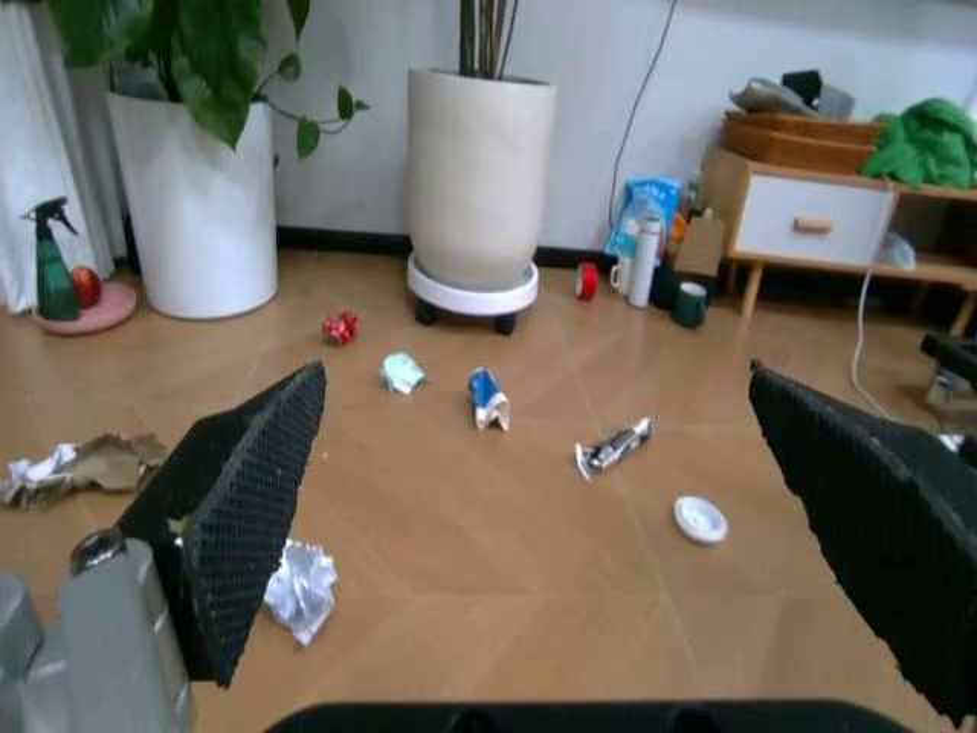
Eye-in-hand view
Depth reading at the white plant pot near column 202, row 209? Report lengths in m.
1.187 m.
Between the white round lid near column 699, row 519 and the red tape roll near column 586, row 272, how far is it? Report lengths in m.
0.844 m.
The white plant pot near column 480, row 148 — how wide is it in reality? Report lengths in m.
0.357 m.
